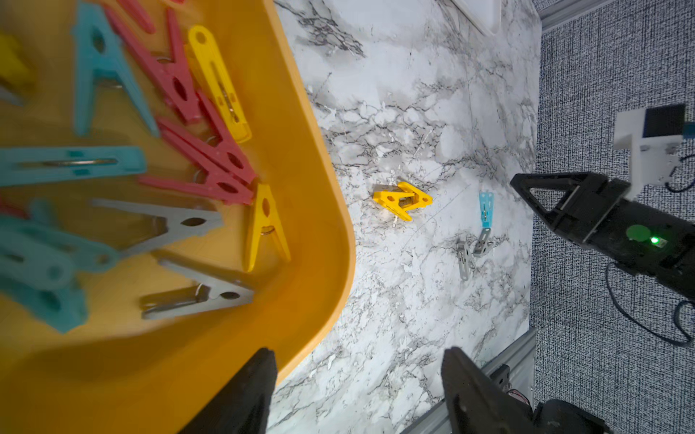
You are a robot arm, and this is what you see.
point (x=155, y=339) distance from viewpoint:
0.134m
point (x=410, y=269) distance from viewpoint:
0.282m
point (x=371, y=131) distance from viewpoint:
0.234m
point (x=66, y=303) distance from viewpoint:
0.106m
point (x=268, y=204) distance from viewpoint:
0.162m
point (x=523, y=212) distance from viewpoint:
0.526m
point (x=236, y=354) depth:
0.134m
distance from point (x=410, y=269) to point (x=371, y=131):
0.150m
